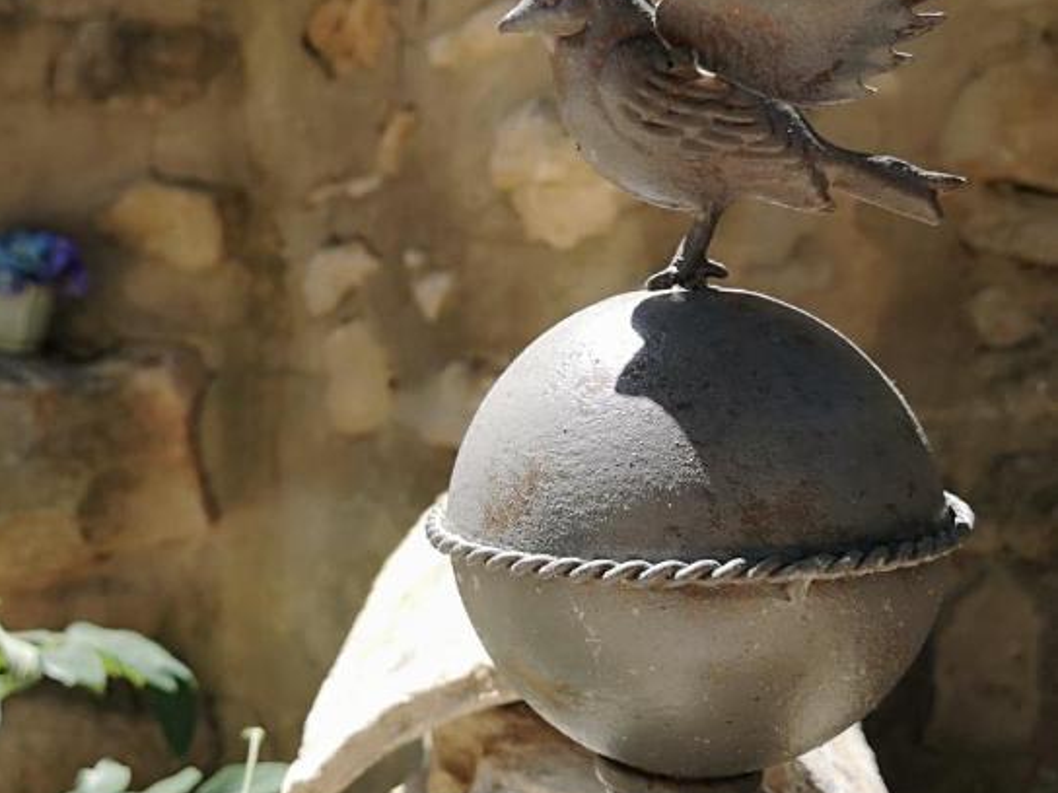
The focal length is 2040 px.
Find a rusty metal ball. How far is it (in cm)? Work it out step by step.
Position in the image: (697, 531)
Endpoints: (463, 446), (934, 613)
Size in the image = sqrt((934 - 463)^2 + (613 - 446)^2) = 500 px
Real size ≈ 17.0 cm
Depth = focal length * real size / size in the image = 2040 * 17.0 / 500 = 69.4 cm
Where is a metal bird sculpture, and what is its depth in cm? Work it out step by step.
Position in the image: (740, 74)
Endpoints: (561, 105), (942, 16)
Size in the image = sqrt((942 - 561)^2 + (105 - 16)^2) = 391 px
Real size ≈ 13.9 cm
Depth = focal length * real size / size in the image = 2040 * 13.9 / 391 = 72.5 cm
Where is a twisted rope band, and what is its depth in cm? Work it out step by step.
Position in the image: (708, 566)
Endpoints: (440, 551), (969, 531)
Size in the image = sqrt((969 - 440)^2 + (551 - 531)^2) = 529 px
Real size ≈ 17.5 cm
Depth = focal length * real size / size in the image = 2040 * 17.5 / 529 = 67.5 cm
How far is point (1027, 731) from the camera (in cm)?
104.0
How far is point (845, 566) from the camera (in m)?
0.67
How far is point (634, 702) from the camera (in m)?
0.70
